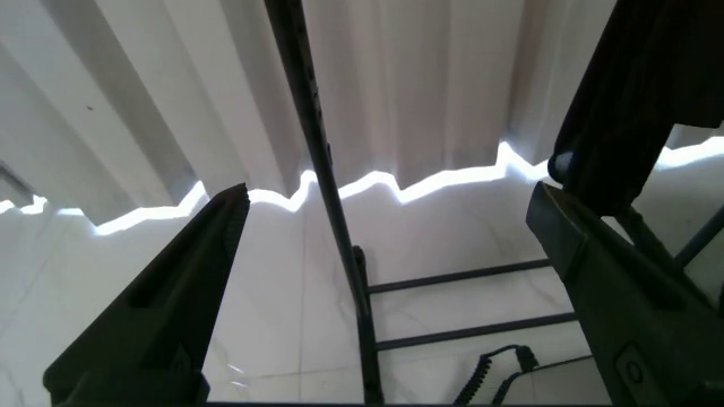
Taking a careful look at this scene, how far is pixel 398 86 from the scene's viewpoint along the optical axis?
0.849 metres

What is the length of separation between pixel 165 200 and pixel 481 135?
2.891 ft

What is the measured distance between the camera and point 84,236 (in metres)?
1.035

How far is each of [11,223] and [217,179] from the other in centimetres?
69.7

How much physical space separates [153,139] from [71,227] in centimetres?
42.3

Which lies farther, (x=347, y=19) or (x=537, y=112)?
(x=537, y=112)

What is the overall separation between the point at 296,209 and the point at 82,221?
2.102ft

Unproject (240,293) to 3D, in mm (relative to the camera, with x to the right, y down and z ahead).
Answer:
(-289, 212, 887)

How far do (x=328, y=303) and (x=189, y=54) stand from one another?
622 mm

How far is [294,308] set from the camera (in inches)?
33.55

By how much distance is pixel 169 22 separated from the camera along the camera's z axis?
2.356 feet

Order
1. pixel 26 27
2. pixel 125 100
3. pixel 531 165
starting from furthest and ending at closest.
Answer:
pixel 531 165 > pixel 125 100 > pixel 26 27

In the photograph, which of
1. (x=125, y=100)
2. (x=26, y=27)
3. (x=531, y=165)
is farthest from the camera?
(x=531, y=165)

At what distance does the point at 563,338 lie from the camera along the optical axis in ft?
2.476

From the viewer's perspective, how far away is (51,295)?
925 mm

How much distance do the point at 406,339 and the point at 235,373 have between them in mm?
369

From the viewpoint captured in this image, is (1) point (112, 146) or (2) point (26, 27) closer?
(2) point (26, 27)

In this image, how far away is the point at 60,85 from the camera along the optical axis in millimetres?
767

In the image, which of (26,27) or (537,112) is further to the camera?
(537,112)

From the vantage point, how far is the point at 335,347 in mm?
785

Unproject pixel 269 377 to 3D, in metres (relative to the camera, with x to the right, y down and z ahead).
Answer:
(-0.186, 0.356, 0.756)

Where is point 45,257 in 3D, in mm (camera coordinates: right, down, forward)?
(-875, 142, 1005)

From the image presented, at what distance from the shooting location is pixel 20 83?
2.490 feet
